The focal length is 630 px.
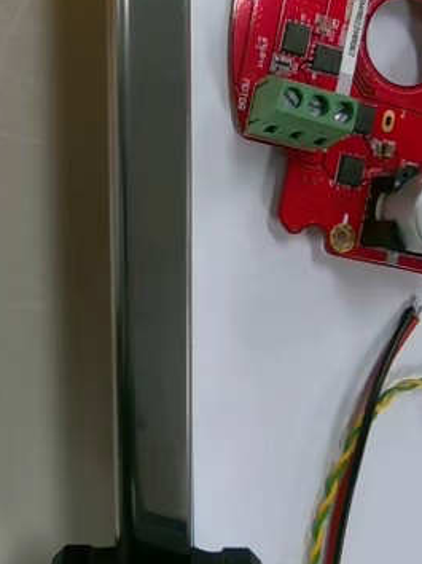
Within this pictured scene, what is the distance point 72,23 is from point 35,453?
0.078m

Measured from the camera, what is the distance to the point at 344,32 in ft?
0.429

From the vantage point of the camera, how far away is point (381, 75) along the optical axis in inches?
5.35

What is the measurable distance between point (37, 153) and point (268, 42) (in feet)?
0.168

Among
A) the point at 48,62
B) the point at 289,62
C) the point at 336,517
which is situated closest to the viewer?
the point at 48,62

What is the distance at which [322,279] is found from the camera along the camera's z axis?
0.140 m

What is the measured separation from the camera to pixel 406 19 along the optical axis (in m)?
0.140

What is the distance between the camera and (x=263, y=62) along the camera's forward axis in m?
0.124

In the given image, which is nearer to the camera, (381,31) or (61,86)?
(61,86)

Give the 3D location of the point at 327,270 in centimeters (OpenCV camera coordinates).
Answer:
(2.5, -0.3, 14.0)

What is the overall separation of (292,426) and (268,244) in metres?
0.041

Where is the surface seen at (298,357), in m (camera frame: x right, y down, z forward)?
(0.019, 0.016, 0.140)

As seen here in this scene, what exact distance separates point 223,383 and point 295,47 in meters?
0.070

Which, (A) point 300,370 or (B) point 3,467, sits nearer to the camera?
(B) point 3,467

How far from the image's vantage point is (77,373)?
117 mm

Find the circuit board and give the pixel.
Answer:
(406, 39)

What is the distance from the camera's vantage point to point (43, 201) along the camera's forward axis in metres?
0.109

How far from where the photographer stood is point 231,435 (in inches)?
5.29
